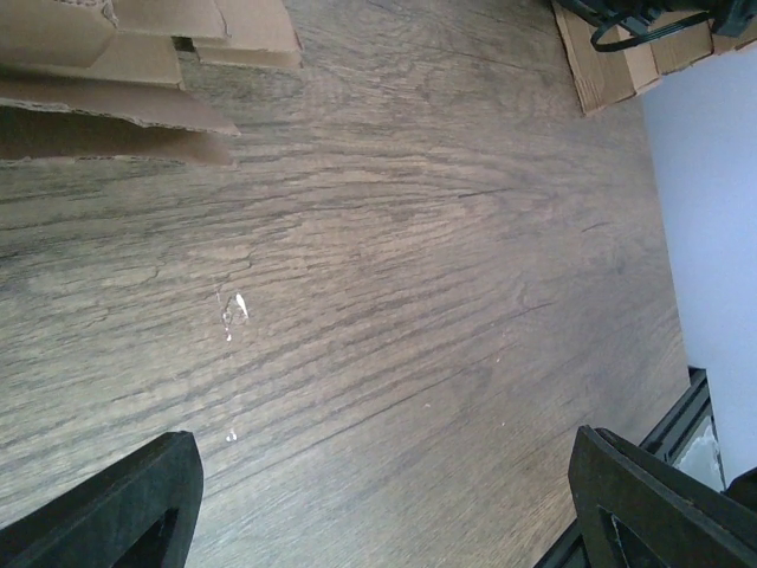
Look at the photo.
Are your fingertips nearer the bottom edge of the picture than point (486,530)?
no
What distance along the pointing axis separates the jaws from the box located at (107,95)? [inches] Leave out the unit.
4.3
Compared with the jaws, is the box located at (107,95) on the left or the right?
left
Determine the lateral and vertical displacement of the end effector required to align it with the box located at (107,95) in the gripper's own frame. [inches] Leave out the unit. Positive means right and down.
[-4.0, -2.6]
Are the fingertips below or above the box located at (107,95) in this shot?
below
